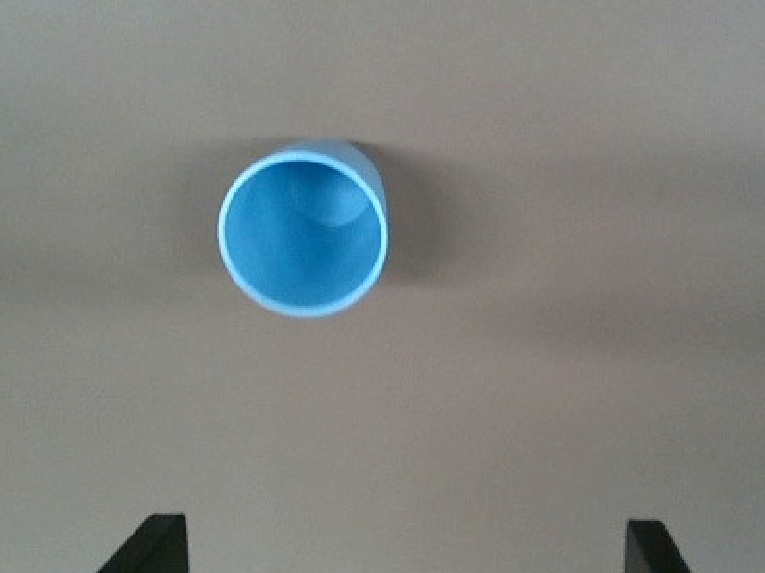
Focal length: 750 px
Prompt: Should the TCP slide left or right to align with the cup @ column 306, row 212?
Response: Left

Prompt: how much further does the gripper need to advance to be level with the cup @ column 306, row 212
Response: Roughly 293 mm

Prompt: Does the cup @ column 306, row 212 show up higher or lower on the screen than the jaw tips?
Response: Higher

